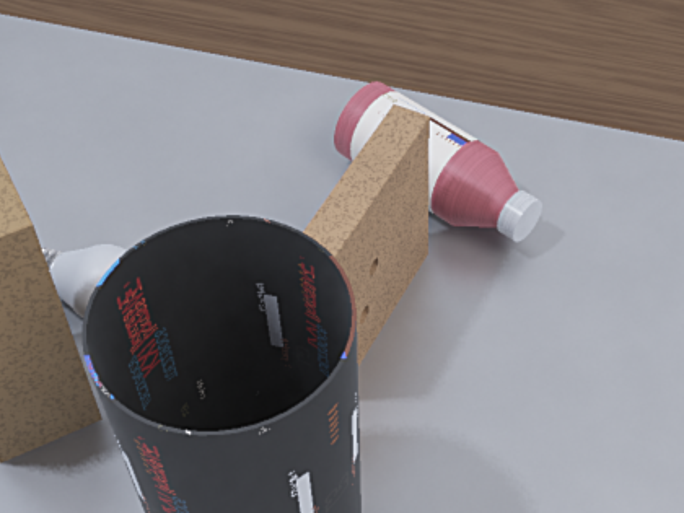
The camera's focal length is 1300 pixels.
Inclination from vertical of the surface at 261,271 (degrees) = 1
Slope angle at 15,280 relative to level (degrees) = 90
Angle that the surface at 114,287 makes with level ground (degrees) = 89
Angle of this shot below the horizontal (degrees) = 51
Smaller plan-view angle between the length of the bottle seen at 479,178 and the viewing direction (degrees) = 45
